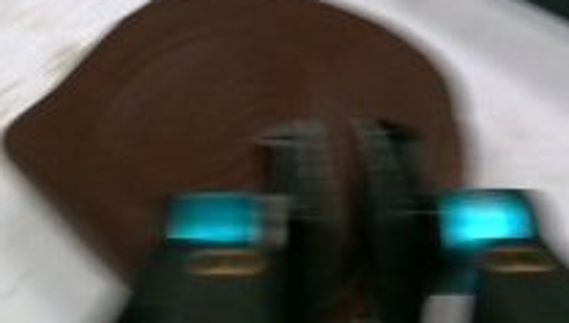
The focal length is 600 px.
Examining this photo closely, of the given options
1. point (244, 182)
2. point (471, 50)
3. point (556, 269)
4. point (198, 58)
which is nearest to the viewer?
point (556, 269)

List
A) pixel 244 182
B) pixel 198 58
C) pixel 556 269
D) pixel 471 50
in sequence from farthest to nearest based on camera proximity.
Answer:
pixel 471 50 → pixel 198 58 → pixel 244 182 → pixel 556 269

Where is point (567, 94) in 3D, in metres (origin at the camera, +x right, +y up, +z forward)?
(0.073, 0.017, 0.153)

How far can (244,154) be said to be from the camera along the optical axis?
4.89 inches

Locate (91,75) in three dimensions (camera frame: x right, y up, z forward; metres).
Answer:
(-0.049, 0.022, 0.153)

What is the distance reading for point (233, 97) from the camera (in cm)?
13.3

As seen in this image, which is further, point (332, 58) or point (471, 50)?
point (471, 50)

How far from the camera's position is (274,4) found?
0.492 feet

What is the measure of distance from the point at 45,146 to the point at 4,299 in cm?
4.2

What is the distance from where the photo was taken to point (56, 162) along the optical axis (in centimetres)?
14.1

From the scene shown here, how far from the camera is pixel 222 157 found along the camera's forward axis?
126 mm

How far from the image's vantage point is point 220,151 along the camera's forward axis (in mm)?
127

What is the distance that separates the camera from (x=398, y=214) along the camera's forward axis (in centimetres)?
8.2

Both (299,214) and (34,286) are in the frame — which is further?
(34,286)

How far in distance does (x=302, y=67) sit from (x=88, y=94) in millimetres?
56

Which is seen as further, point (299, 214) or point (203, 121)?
point (203, 121)

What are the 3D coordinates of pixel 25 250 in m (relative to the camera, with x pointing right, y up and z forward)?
(-0.071, -0.024, 0.160)

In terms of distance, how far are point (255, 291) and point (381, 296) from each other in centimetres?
2.6

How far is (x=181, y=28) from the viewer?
5.98 inches

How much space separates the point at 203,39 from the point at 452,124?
0.063 meters

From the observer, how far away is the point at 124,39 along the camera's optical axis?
157 millimetres

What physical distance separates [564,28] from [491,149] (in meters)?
0.047

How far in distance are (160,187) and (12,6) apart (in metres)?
0.154
